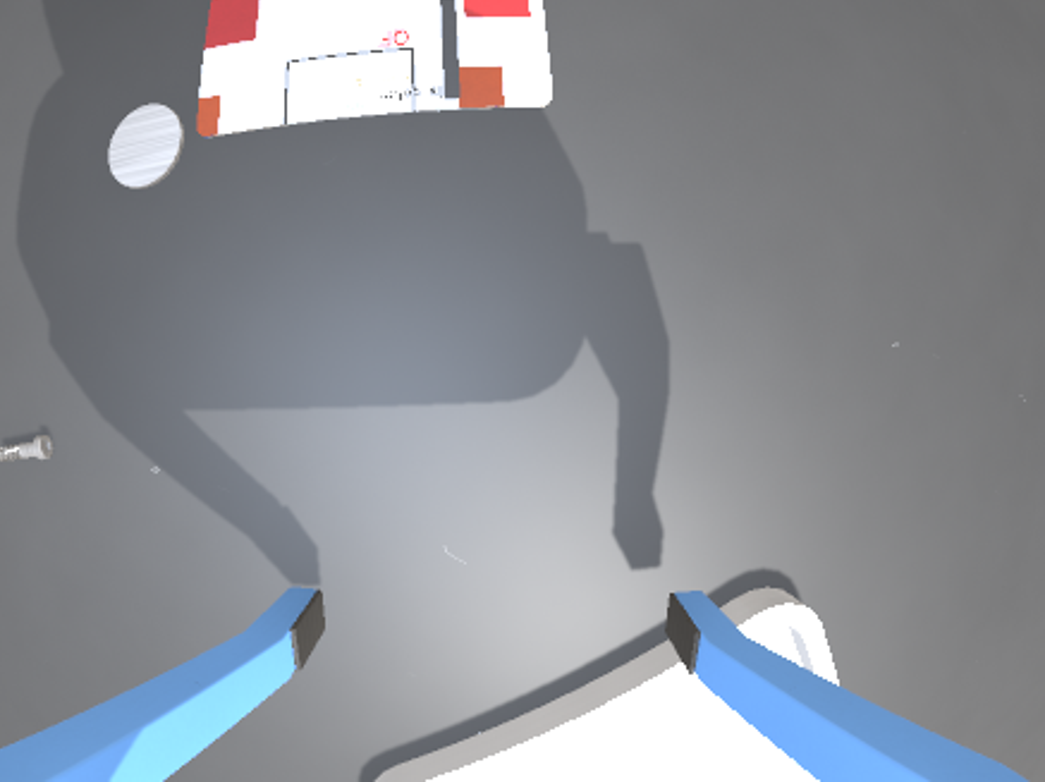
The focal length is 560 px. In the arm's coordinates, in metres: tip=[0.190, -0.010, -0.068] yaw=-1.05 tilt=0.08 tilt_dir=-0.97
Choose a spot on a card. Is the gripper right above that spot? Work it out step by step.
Card: at (374, 32)
Spot straight below the gripper: (491, 592)
Offset right in the picture ≈ -0.030 m
Offset up in the picture ≈ 0.133 m
Picture right, in the arm's axes = (cos(yaw), sin(yaw)) = (cos(-1.05), sin(-1.05)) = (0.498, -0.867)
Picture up, in the arm's axes = (-sin(yaw), cos(yaw)) = (0.867, 0.498)
Move = offset right × picture right + offset up × picture up = -0.030 × (0.498, -0.867) + 0.133 × (0.867, 0.498) = (0.100, 0.092) m
Target = tip + move = (0.190, -0.010) + (0.100, 0.092) = (0.290, 0.082) m
Distance to move = √(0.100² + 0.092²) = 0.136 m
Lined up (within 0.02 m)? 0.136 ≥ 0.02, so no
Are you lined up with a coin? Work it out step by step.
Coin: at (147, 147)
Spot straight below the gripper: (491, 592)
Offset right in the picture ≈ -0.086 m
Offset up in the picture ≈ 0.105 m
Picture right, in the arm's axes = (cos(yaw), sin(yaw)) = (cos(-1.05), sin(-1.05)) = (0.498, -0.867)
Picture up, in the arm's axes = (-sin(yaw), cos(yaw)) = (0.867, 0.498)
Move = offset right × picture right + offset up × picture up = -0.086 × (0.498, -0.867) + 0.105 × (0.867, 0.498) = (0.048, 0.127) m
Target = tip + move = (0.190, -0.010) + (0.048, 0.127) = (0.238, 0.117) m
Distance to move = √(0.048² + 0.127²) = 0.136 m
Lined up (within 0.02 m)? 0.136 ≥ 0.02, so no
